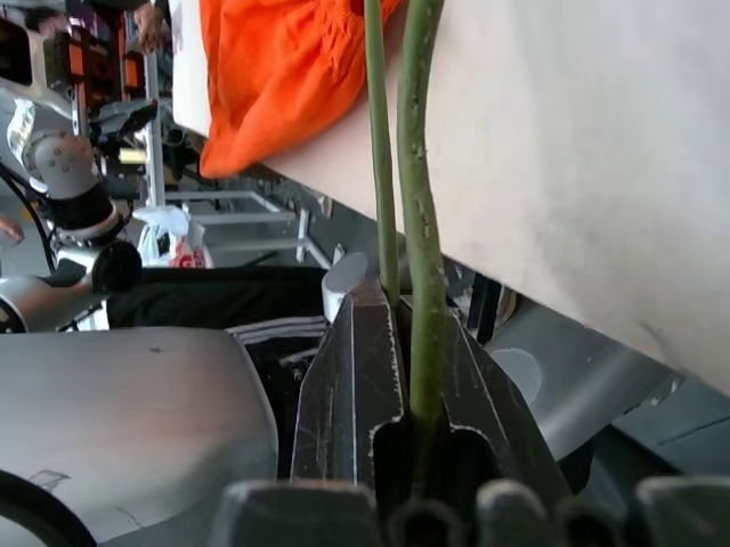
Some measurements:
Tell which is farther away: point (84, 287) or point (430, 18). Point (84, 287).
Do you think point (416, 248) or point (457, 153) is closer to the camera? Point (416, 248).
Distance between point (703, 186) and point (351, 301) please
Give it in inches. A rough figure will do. 3 inches.
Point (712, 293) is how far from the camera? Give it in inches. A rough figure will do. 4 inches.
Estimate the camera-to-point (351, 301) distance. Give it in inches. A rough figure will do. 3 inches.
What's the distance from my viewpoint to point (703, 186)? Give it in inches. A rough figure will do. 4 inches.
